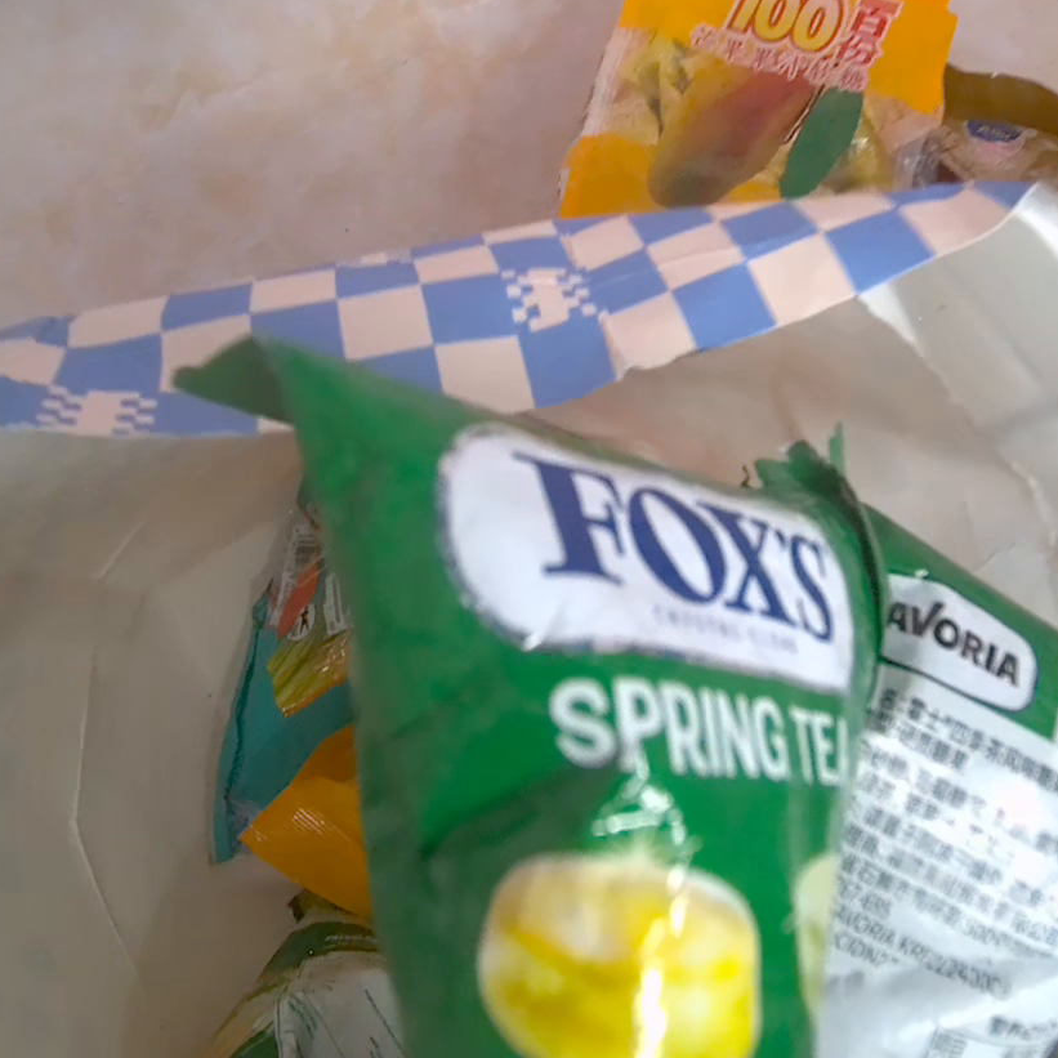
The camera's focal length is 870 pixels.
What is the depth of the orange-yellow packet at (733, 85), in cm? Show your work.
Real span ≈ 13.4 cm
Edges: (598, 76), (942, 101)
Span in the image = √((942 - 598)² + (101 - 76)²) = 345 px
Depth = focal length · real span / span in the image = 870 · 13.4 / 345 = 33.8 cm
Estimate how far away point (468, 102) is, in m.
0.406
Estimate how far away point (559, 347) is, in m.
0.122
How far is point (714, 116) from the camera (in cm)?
33.2
